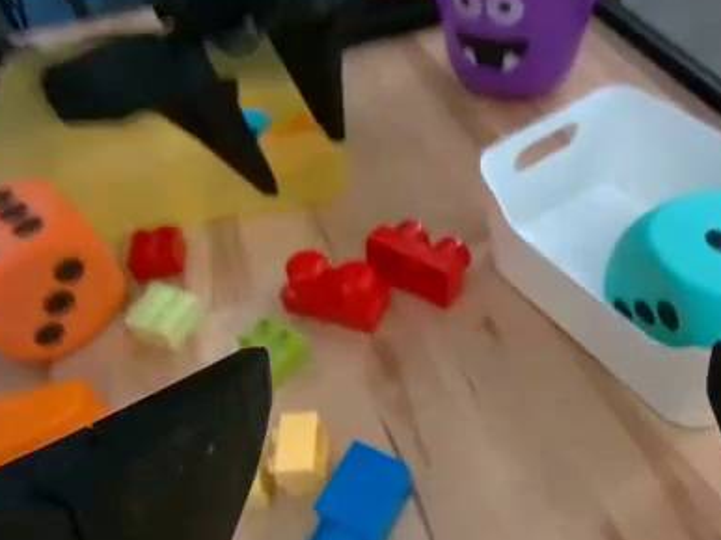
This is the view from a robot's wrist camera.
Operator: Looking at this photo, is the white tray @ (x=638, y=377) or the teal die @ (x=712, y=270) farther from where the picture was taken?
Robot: The white tray.
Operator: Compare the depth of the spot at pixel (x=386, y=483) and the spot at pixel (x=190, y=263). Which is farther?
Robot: The spot at pixel (x=190, y=263).
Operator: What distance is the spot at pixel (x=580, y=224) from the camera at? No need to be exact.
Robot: 416 mm.
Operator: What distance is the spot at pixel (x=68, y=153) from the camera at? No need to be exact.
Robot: 549 mm.
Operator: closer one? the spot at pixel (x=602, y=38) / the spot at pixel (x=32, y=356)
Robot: The spot at pixel (x=32, y=356).
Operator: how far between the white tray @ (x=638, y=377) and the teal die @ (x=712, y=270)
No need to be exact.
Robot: 75 mm.
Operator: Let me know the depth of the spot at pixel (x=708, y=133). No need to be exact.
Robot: 361 mm.
